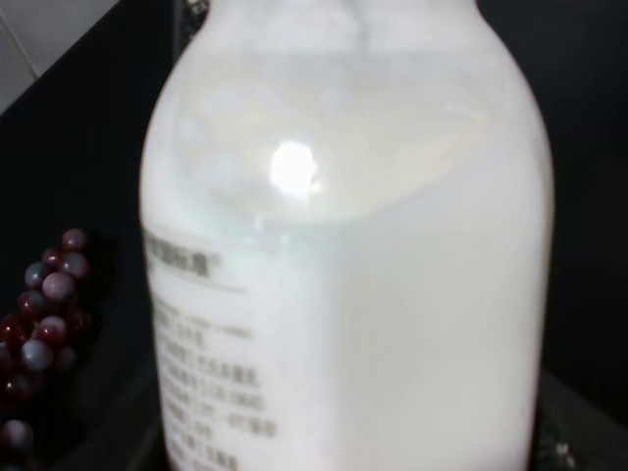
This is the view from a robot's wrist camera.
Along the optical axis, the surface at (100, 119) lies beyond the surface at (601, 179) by 0.100 m.
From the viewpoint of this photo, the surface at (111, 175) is 0.477 m away.
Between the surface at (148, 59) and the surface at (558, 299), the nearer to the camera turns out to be the surface at (558, 299).
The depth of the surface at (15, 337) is 0.378 m.
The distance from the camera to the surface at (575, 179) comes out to 0.412 m.
